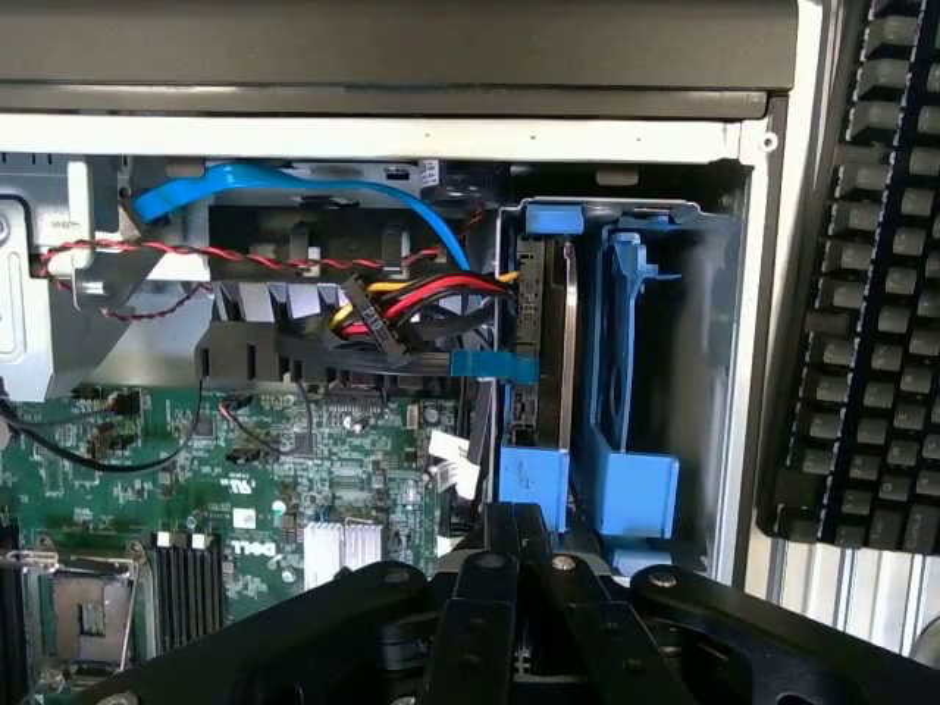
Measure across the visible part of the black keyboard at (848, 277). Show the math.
Physical size ≈ 26.4 cm
Opposite edges: (848, 41), (848, 547)
Size in pixels = 547 - 41 = 506 px
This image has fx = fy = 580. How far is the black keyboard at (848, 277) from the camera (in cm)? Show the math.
Depth = focal length × physical size / size in pixels = 580 × 26.4 / 506 = 30.3 cm
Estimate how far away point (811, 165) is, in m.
0.319
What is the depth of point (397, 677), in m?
0.099
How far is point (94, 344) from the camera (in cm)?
27.0
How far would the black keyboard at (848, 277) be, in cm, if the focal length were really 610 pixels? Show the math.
Depth = focal length × physical size / size in pixels = 610 × 26.4 / 506 = 31.8 cm
